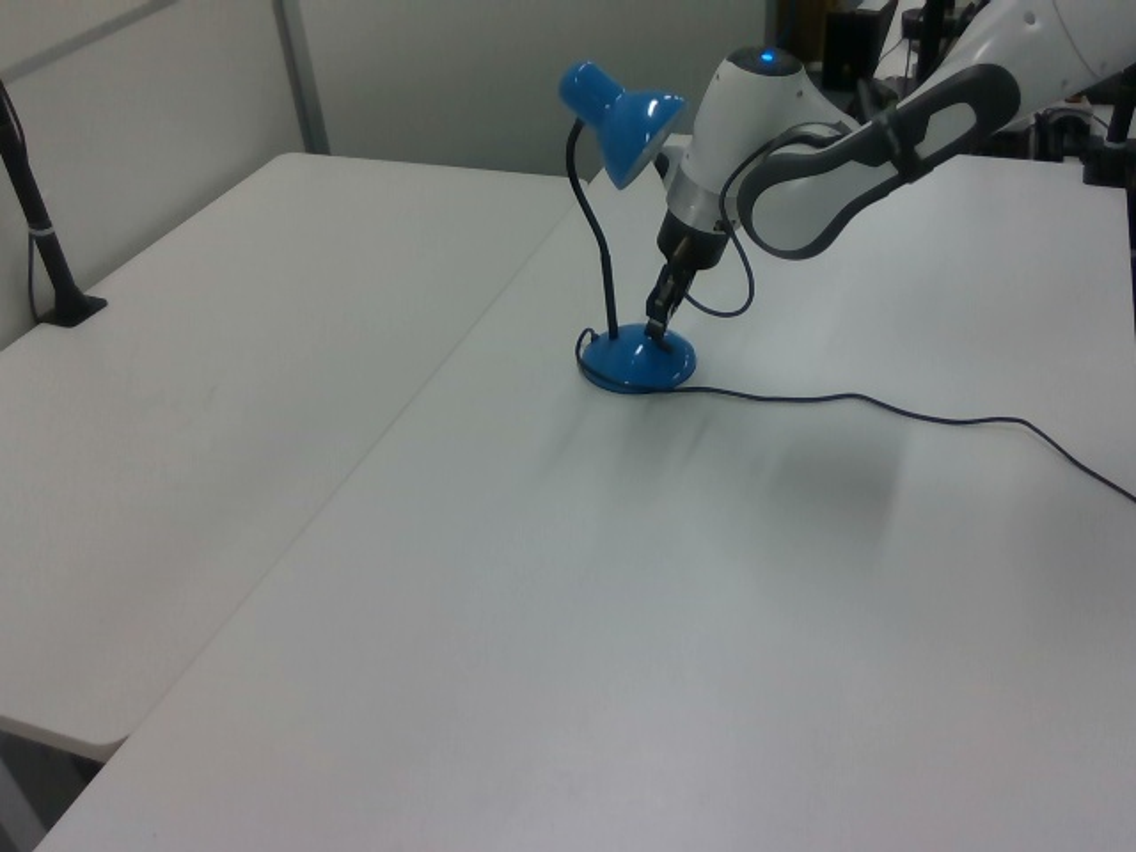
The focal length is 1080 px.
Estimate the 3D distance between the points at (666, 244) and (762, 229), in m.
0.182
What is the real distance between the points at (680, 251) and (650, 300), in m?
0.063
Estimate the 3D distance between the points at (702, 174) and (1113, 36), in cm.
37.9
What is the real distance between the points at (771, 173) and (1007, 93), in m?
0.203
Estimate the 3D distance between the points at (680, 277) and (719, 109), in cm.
19.7
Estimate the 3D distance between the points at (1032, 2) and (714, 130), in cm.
29.7
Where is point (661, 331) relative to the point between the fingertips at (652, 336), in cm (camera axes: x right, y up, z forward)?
0.9, 0.5, -1.7
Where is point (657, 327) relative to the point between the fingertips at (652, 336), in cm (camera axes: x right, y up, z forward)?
0.4, 0.8, -2.7
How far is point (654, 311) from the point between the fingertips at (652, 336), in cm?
8.5
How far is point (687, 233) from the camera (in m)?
1.146
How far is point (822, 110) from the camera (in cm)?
102.8
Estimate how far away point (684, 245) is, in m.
1.144
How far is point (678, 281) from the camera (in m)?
1.172
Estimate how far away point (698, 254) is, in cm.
114.8
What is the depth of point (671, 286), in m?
1.177
